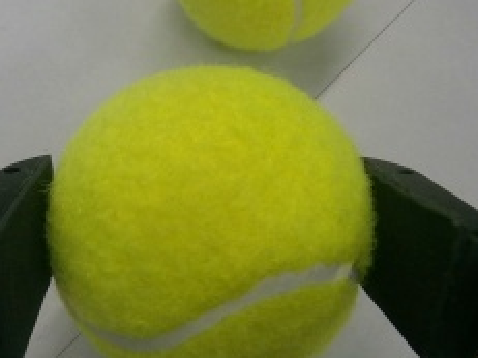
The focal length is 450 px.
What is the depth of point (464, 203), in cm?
8.4
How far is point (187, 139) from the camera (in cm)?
7.9
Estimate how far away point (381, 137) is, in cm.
15.5
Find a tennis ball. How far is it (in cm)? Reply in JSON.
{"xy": [207, 220], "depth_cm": 7.6}
